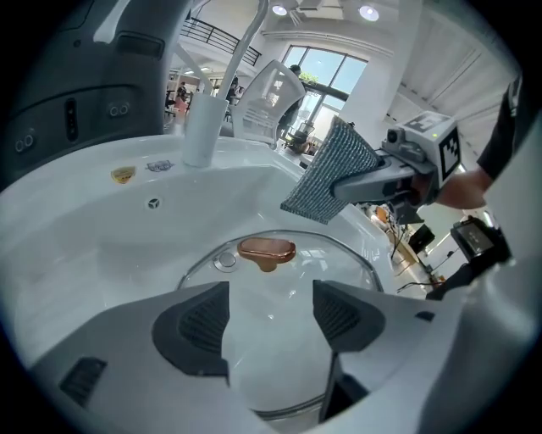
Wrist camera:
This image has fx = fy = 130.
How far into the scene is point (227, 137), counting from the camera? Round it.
11 inches
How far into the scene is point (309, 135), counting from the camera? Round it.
144 inches
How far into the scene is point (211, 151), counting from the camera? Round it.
7 inches
